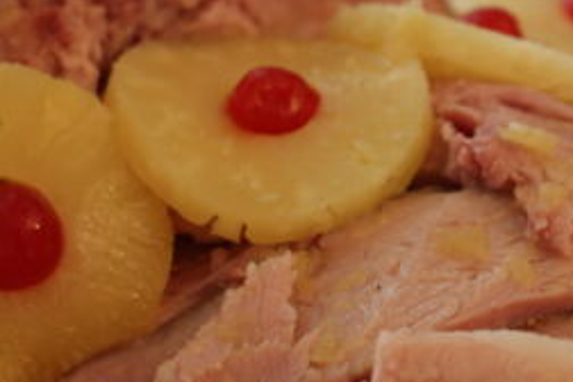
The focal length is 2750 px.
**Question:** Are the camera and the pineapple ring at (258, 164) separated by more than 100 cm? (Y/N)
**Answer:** N.

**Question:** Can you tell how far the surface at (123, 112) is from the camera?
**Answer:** About 69.3 cm.

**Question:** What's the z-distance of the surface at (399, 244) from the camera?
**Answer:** About 68.7 cm.

